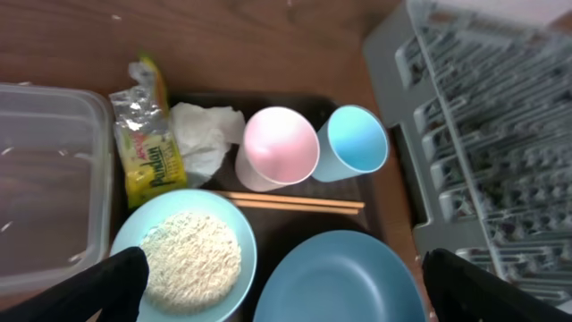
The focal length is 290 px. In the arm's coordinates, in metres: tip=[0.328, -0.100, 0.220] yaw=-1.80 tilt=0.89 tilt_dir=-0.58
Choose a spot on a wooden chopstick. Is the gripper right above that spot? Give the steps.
Wooden chopstick: pixel (245, 196)
Where the gripper would land: (202, 267)
Offset right in the picture ≈ 0.040 m
Offset up in the picture ≈ 0.076 m
Picture right, in the arm's axes = (cos(yaw), sin(yaw)) = (cos(-1.80), sin(-1.80)) = (-0.227, -0.974)
Picture up, in the arm's axes = (-sin(yaw), cos(yaw)) = (0.974, -0.227)
Move = offset right × picture right + offset up × picture up = 0.040 × (-0.227, -0.974) + 0.076 × (0.974, -0.227) = (0.065, -0.056) m
Goal = tip + move = (0.328, -0.100) + (0.065, -0.056) = (0.393, -0.156) m
Length of the move = √(0.065² + (-0.056)²) = 0.086 m
Lined up (within 0.02 m)? 0.086 ≥ 0.02, so no
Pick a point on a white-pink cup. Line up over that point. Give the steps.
White-pink cup: pixel (279, 151)
Where the gripper would land: (202, 267)
Offset right in the picture ≈ 0.066 m
Offset up in the picture ≈ 0.121 m
Picture right, in the arm's axes = (cos(yaw), sin(yaw)) = (cos(-1.80), sin(-1.80)) = (-0.227, -0.974)
Picture up, in the arm's axes = (-sin(yaw), cos(yaw)) = (0.974, -0.227)
Move = offset right × picture right + offset up × picture up = 0.066 × (-0.227, -0.974) + 0.121 × (0.974, -0.227) = (0.103, -0.092) m
Goal = tip + move = (0.328, -0.100) + (0.103, -0.092) = (0.431, -0.192) m
Length of the move = √(0.103² + (-0.092)²) = 0.138 m
Lined up before the move (within 0.02 m)? 0.138 ≥ 0.02, so no
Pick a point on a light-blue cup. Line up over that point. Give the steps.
Light-blue cup: pixel (352, 137)
Where the gripper would land: (202, 267)
Offset right in the picture ≈ 0.153 m
Offset up in the picture ≈ 0.148 m
Picture right, in the arm's axes = (cos(yaw), sin(yaw)) = (cos(-1.80), sin(-1.80)) = (-0.227, -0.974)
Picture up, in the arm's axes = (-sin(yaw), cos(yaw)) = (0.974, -0.227)
Move = offset right × picture right + offset up × picture up = 0.153 × (-0.227, -0.974) + 0.148 × (0.974, -0.227) = (0.109, -0.183) m
Goal = tip + move = (0.328, -0.100) + (0.109, -0.183) = (0.437, -0.283) m
Length of the move = √(0.109² + (-0.183)²) = 0.213 m
Lined up before the move (within 0.02 m)? 0.213 ≥ 0.02, so no
